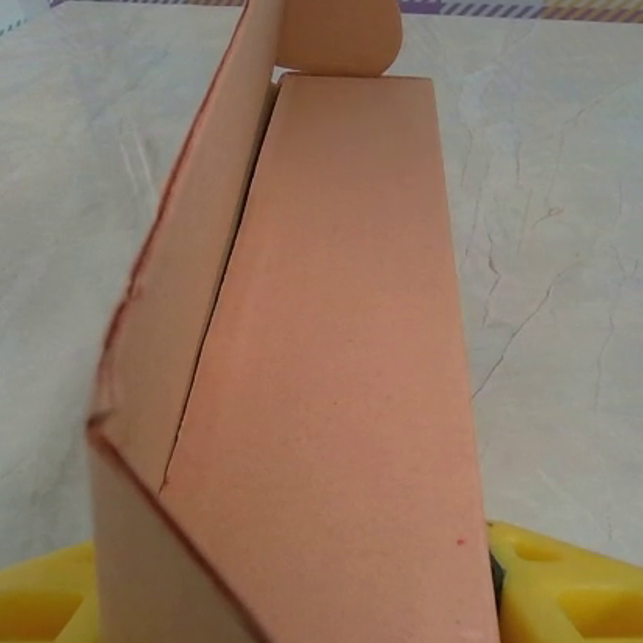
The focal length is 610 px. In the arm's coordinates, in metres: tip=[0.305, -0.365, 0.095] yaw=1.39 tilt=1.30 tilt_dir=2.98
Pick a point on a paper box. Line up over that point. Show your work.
Paper box: pixel (337, 355)
Where the gripper would land: (317, 557)
Gap right in the image ≈ 0.006 m
Gap up in the image ≈ 0.017 m
Image right, in the arm's axes = (cos(yaw), sin(yaw)) = (cos(1.39), sin(1.39)) = (0.180, 0.984)
Image up, in the arm's axes = (-sin(yaw), cos(yaw)) = (-0.984, 0.180)
Move = gap right · image right + gap up · image up = 0.006 · (0.180, 0.984) + 0.017 · (-0.984, 0.180) = (-0.016, 0.009) m
New position = tip + move = (0.305, -0.365) + (-0.016, 0.009) = (0.289, -0.356) m
Distance to move = √((-0.016)² + 0.009²) = 0.018 m
Lined up already (within 0.02 m)? 0.018 < 0.02, so yes
